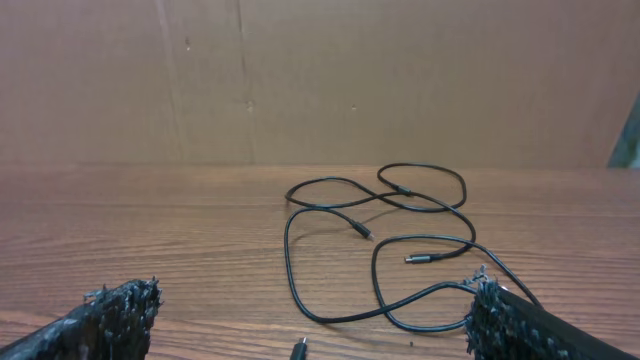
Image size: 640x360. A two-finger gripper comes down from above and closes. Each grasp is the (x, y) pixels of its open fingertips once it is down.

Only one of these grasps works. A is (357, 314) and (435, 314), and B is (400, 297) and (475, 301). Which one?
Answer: A

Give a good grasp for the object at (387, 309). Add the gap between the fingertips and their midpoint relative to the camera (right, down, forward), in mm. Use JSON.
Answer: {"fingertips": [[388, 299], [392, 334]], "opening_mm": 39, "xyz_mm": [68, 127, 299]}

